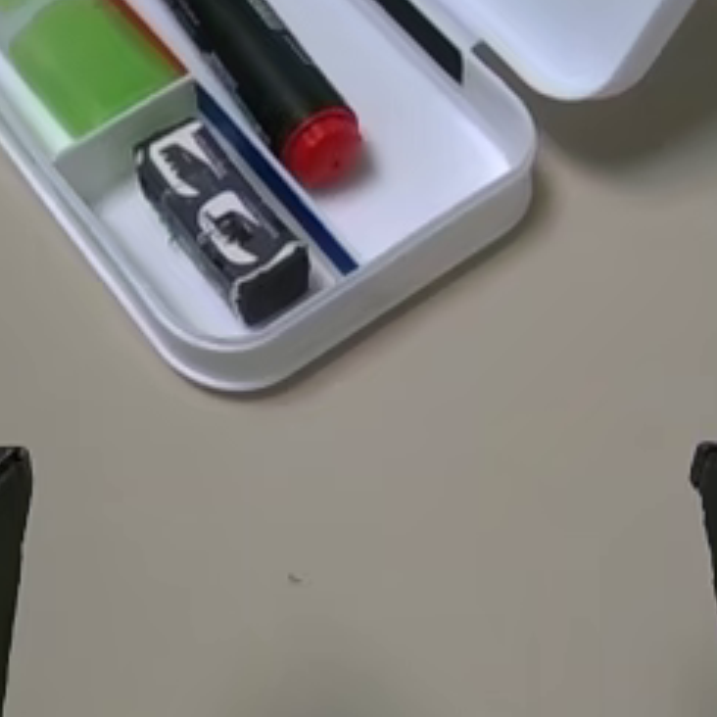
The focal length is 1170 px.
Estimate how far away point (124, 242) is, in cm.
23.7
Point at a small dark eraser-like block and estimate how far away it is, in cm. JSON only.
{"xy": [204, 195], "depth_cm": 22.6}
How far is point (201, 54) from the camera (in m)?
0.256
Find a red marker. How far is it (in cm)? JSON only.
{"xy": [312, 130], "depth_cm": 22.9}
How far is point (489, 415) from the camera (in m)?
0.217
